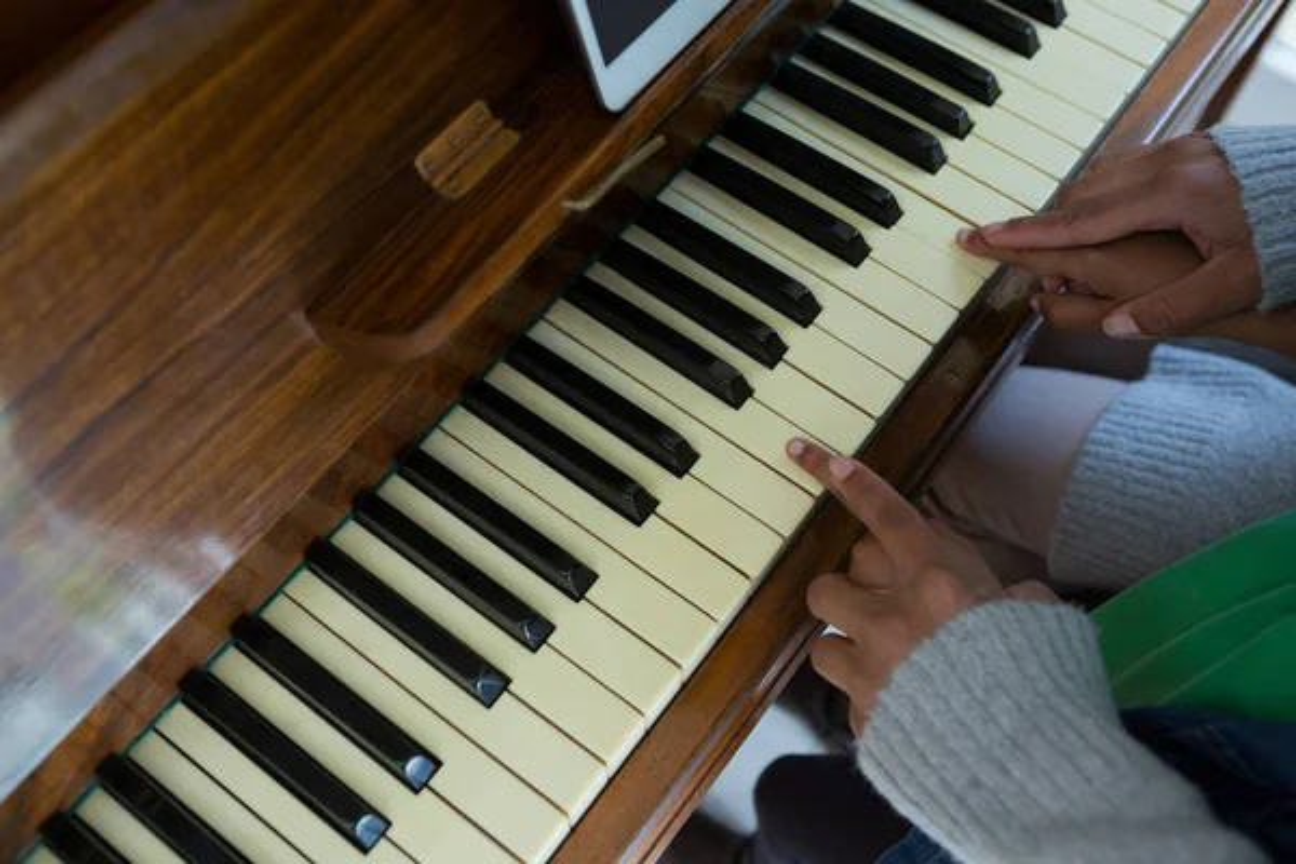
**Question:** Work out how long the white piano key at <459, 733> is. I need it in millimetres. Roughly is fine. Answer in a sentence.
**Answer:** I'd say 139mm.

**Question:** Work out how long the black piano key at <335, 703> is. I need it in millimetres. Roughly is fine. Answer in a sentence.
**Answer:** I'd say 95mm.

